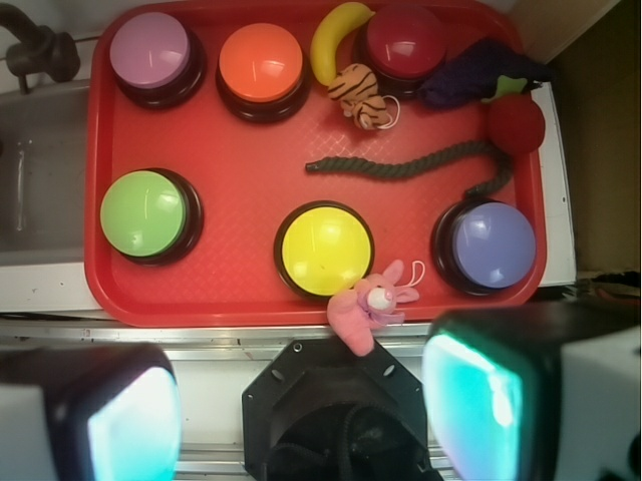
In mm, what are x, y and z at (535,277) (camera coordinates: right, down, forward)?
(205, 28, 284)

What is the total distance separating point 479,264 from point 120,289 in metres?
0.31

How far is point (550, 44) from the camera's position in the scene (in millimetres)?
282

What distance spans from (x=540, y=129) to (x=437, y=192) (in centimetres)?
10.1

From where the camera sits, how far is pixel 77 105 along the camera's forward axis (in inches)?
11.90

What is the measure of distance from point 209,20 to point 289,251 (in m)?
0.24

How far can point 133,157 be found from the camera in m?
0.30

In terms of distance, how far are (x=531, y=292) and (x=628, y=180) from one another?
0.424ft

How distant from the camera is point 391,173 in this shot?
298mm

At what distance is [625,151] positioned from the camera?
259 mm

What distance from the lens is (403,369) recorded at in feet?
0.91

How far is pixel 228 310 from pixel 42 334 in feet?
0.58

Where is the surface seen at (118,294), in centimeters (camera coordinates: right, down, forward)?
(-16.6, 4.4, 28.9)

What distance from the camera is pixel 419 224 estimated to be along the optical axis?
0.987 ft

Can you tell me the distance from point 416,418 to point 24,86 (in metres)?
0.48

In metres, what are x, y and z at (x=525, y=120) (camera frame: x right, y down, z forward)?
(0.191, -0.108, 0.273)

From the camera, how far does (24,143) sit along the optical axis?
29.9 cm

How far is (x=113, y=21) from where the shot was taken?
0.30m
